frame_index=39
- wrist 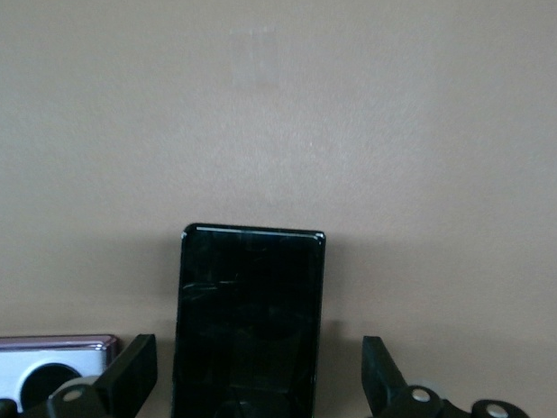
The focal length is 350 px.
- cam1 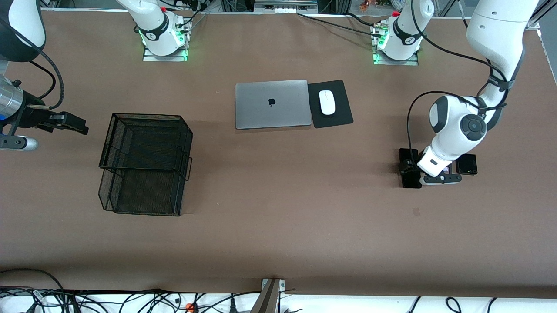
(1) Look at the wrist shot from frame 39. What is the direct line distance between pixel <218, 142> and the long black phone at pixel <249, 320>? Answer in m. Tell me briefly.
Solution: Roughly 0.091m.
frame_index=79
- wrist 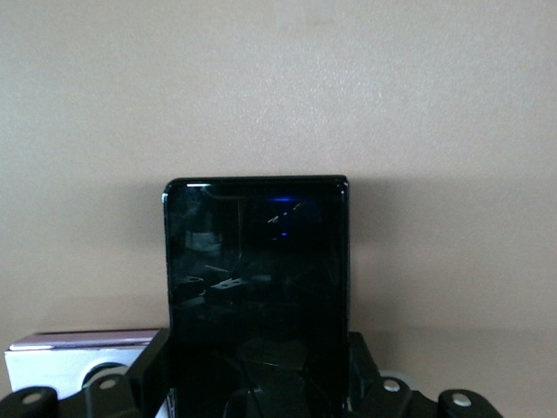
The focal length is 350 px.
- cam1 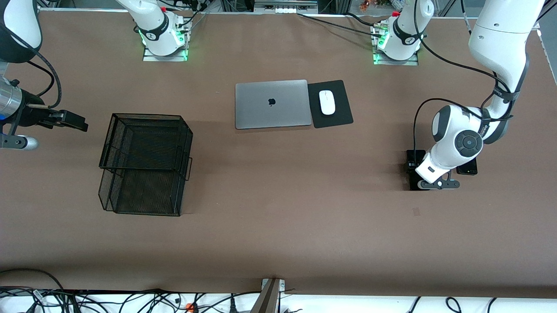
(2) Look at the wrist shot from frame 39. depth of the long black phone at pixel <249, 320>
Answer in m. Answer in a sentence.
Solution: The depth is 0.161m.
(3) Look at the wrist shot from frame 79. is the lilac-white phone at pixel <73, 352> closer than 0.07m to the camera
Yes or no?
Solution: no
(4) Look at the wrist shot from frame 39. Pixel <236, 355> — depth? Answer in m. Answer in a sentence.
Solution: It's 0.161m away.
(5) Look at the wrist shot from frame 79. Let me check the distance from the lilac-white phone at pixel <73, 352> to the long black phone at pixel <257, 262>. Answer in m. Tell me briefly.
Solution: Close to 0.099m.
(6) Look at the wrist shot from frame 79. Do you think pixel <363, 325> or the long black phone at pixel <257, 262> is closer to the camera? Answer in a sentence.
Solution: Pretty sure it's the long black phone at pixel <257, 262>.
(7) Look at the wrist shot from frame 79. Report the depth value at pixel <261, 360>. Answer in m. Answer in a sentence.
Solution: It's roughly 0.136m from the lens.
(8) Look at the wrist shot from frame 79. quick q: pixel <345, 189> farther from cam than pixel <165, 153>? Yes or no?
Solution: no
